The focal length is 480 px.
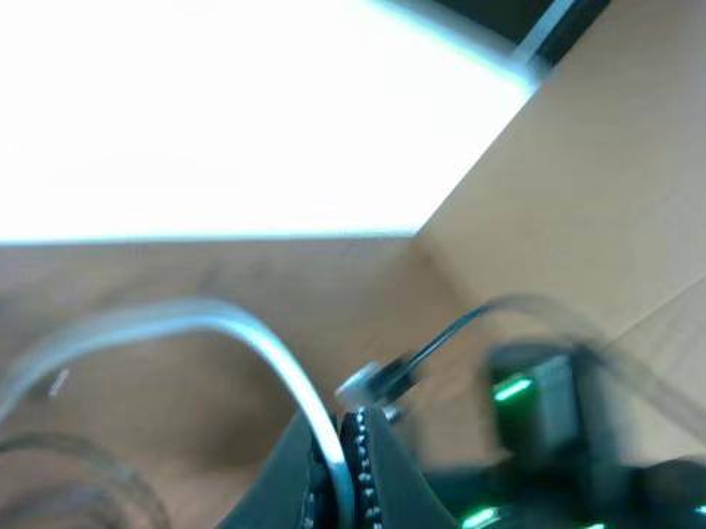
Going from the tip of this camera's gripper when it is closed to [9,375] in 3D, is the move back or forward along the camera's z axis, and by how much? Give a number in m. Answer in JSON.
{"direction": "forward", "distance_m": 0.346}

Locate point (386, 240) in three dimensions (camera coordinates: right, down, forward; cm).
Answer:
(6.9, -5.1, 101.1)

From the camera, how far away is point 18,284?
1.658 ft

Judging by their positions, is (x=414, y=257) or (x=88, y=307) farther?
(x=414, y=257)

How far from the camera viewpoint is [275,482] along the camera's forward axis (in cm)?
6.4

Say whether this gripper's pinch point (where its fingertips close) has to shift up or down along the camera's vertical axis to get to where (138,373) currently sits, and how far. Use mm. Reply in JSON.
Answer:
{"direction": "down", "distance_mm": 86}

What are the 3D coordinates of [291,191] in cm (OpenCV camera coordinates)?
(-9.4, -11.1, 72.8)

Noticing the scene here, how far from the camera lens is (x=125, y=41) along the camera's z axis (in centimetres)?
43.0

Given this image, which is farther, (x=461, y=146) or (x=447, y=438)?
(x=461, y=146)

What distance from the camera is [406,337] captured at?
81.8cm

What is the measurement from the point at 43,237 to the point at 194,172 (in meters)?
0.19

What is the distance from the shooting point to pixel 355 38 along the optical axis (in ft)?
1.93

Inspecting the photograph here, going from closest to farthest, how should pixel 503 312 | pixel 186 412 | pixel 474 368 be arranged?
pixel 186 412 < pixel 474 368 < pixel 503 312

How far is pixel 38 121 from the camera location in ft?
1.44

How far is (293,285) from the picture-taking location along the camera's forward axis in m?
0.75

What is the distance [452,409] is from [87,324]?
53.3cm

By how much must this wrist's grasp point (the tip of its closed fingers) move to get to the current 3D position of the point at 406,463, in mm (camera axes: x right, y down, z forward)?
(11, -5, -25)

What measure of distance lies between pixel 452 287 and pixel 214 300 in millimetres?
539

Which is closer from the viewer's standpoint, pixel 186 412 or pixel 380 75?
pixel 186 412

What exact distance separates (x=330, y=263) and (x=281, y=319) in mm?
188

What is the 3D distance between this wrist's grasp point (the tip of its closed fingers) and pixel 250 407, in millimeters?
499

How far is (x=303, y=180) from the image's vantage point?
28.60 inches

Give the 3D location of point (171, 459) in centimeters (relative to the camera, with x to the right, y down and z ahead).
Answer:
(-18.2, 19.5, 47.1)

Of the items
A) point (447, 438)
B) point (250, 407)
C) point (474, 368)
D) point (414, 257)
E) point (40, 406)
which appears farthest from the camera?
point (414, 257)

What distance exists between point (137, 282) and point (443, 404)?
48.2cm

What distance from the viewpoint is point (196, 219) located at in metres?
0.66

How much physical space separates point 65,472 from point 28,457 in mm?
33
